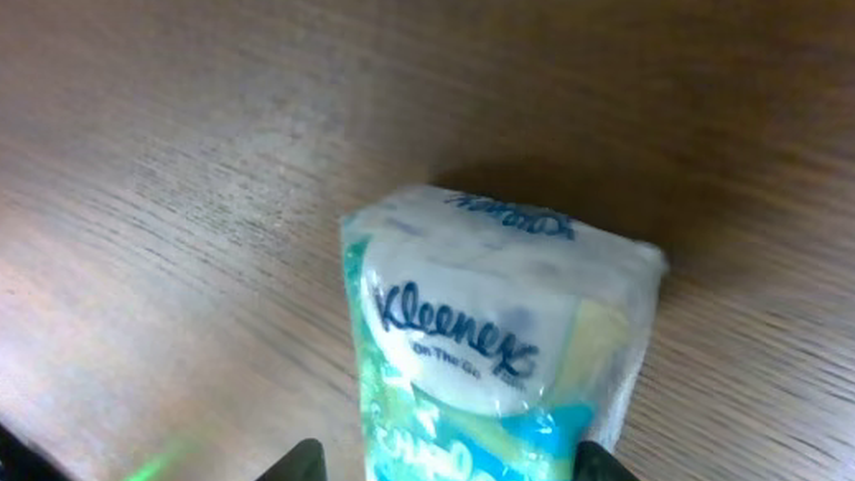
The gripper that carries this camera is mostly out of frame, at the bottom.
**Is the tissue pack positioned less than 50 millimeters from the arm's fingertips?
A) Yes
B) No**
A)

